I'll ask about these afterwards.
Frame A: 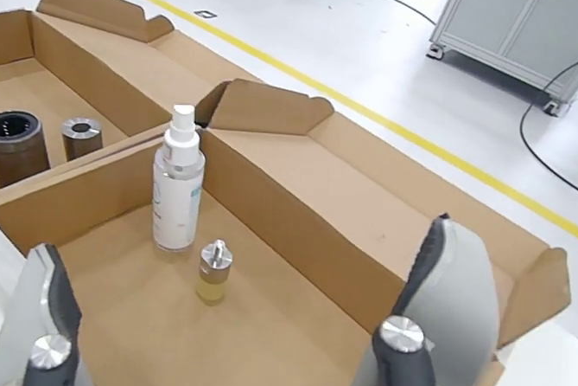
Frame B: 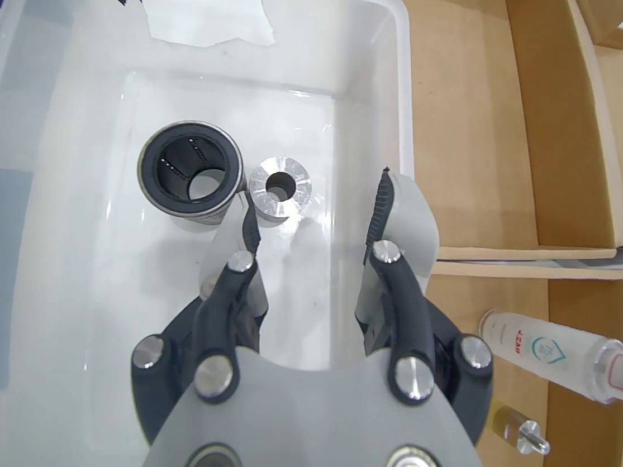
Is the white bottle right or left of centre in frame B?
Right.
